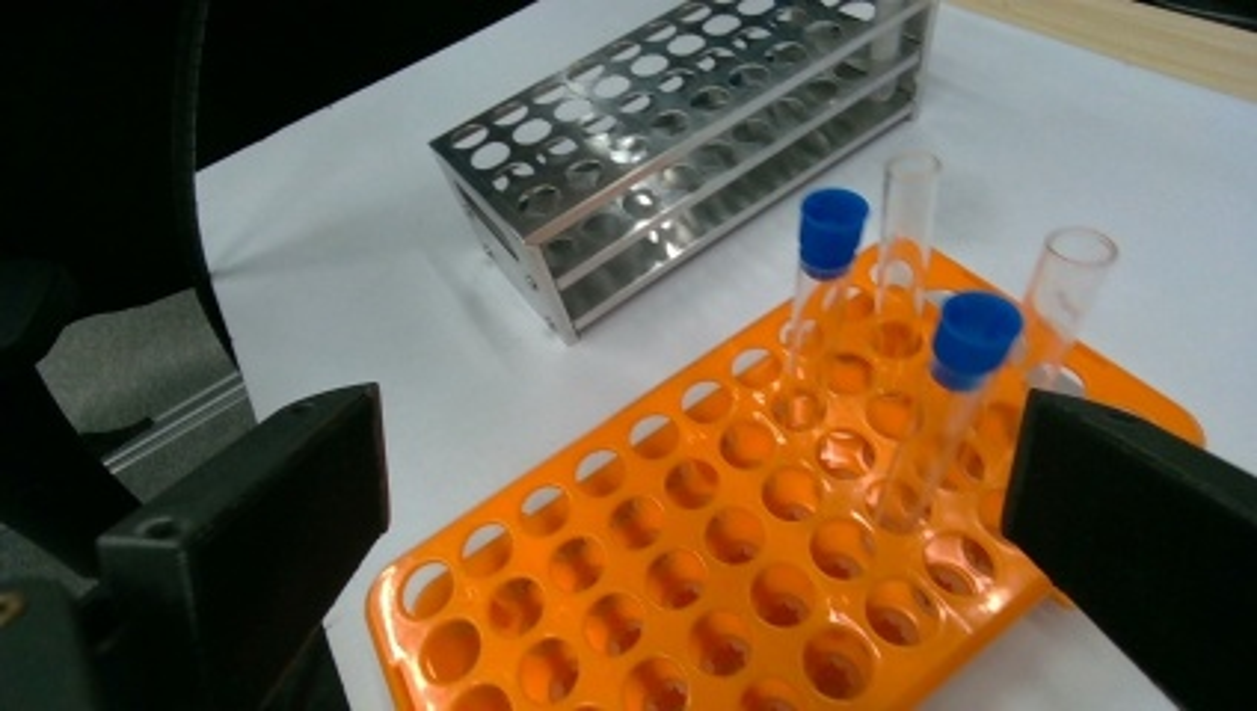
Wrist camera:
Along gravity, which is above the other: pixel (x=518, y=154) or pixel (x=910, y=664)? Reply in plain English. Pixel (x=518, y=154) is higher.
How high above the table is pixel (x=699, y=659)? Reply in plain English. It's 4.8 centimetres up.
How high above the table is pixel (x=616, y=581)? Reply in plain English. Its height is 5.0 centimetres.
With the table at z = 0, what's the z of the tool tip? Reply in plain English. I'd estimate 15.0 centimetres.
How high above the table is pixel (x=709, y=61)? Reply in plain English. It's 7.1 centimetres up.
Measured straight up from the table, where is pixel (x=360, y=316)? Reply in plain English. It's 0.0 centimetres up.
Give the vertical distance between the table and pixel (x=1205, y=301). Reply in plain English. Its height is 0.0 centimetres.
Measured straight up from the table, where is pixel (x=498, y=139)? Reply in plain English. It's 7.4 centimetres up.
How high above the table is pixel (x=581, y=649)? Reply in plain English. It's 5.0 centimetres up.
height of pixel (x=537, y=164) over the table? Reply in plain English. Its height is 7.4 centimetres.
